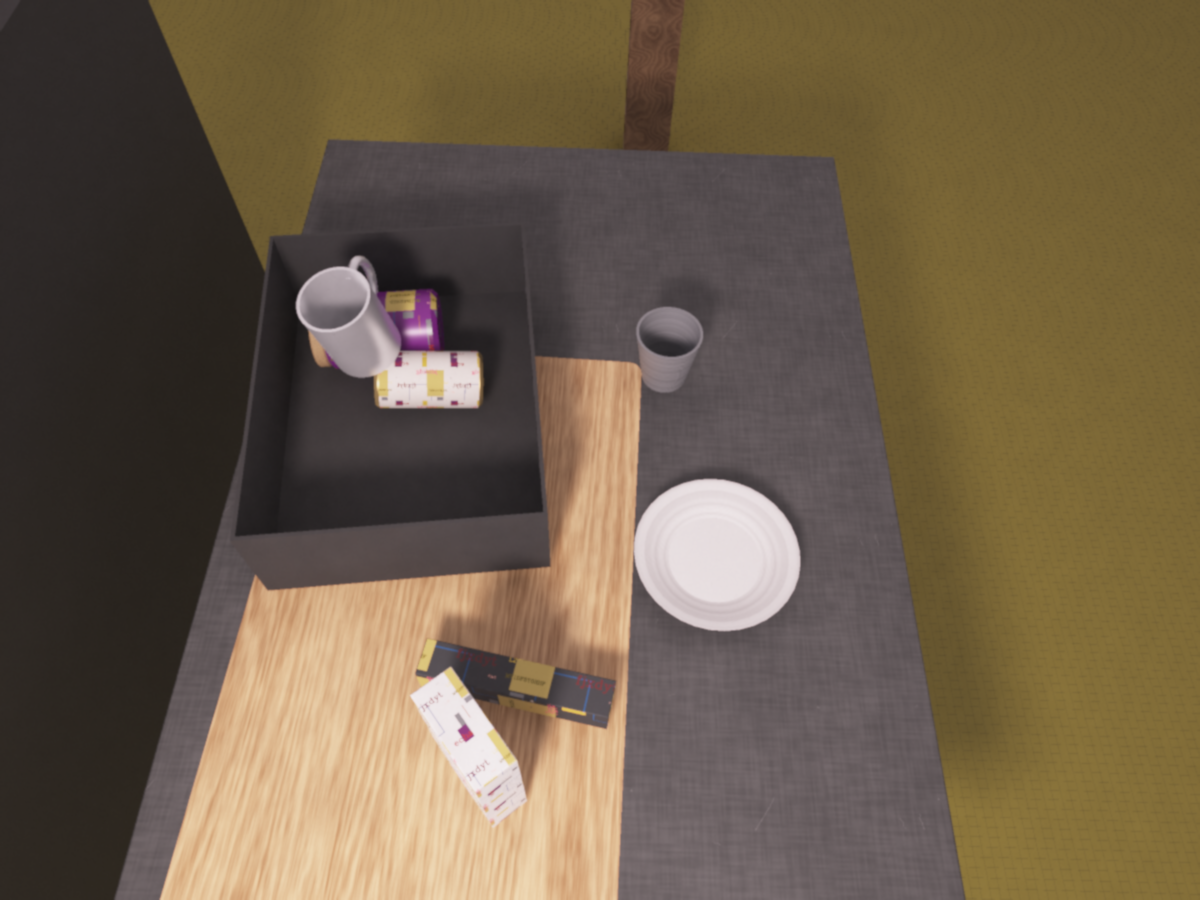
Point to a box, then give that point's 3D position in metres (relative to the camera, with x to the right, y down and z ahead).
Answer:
(471,746), at (-0.100, 0.231, 0.681)

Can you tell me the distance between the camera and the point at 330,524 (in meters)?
0.965

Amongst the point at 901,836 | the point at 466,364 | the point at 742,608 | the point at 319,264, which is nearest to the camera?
the point at 901,836

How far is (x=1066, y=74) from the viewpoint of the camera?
2428 mm

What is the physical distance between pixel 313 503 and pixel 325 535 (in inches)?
6.20

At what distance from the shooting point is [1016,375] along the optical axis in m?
1.867

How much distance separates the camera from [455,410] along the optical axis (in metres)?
1.049

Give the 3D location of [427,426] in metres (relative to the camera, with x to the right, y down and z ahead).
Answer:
(-0.204, -0.028, 1.036)

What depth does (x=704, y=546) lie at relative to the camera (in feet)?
3.153

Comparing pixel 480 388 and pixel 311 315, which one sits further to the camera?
pixel 480 388

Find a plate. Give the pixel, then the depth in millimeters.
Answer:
(717, 554), 956 millimeters

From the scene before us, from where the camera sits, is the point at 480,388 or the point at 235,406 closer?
the point at 480,388

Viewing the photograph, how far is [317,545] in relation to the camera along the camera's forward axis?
849 mm

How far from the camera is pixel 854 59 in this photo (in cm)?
244.0

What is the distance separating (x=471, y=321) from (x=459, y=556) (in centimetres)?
35.3

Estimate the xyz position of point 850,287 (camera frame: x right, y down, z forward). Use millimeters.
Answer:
(336, -218, 1174)

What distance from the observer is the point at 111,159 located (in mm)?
1064

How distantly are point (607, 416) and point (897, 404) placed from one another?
3.215 feet

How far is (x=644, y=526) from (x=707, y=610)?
113 mm
